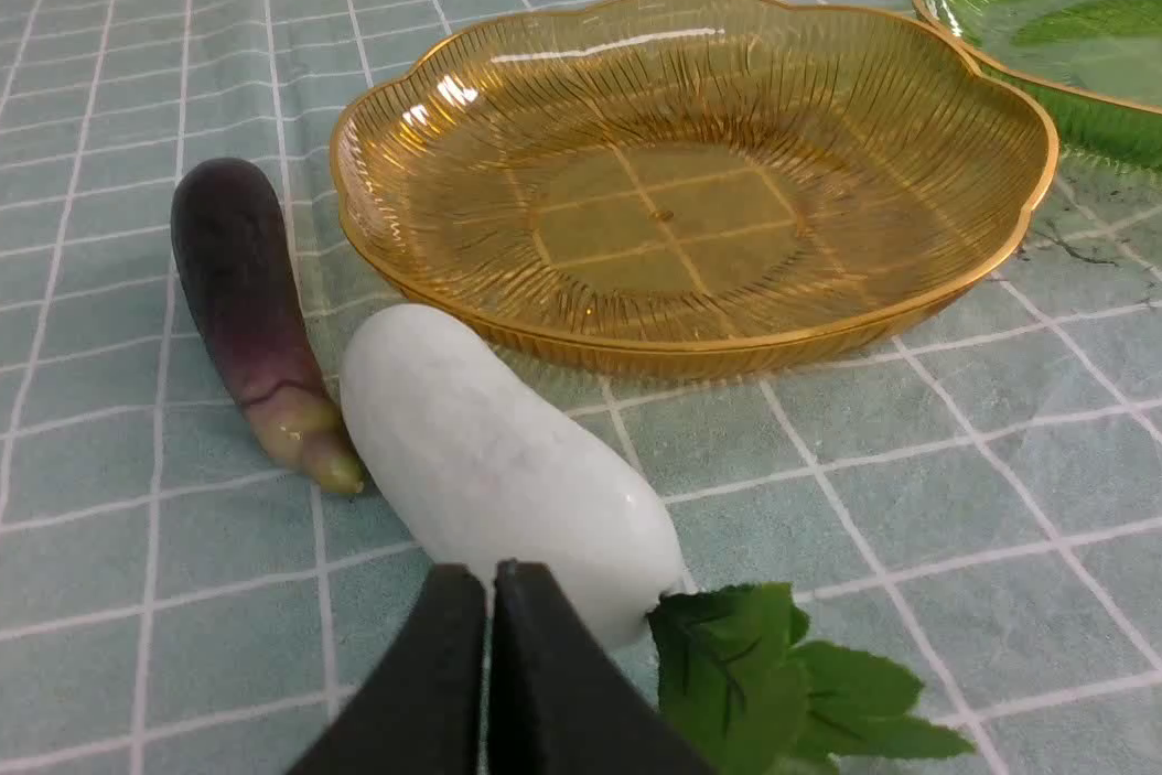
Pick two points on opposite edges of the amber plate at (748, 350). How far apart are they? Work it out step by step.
Real size ≈ 23.6 cm
Opposite edges: (349, 240), (1053, 122)
Size in pixels = √((1053 - 349)² + (240 - 122)²) = 714 px
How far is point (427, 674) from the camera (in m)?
0.09
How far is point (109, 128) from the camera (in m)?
0.49
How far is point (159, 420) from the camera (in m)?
0.33
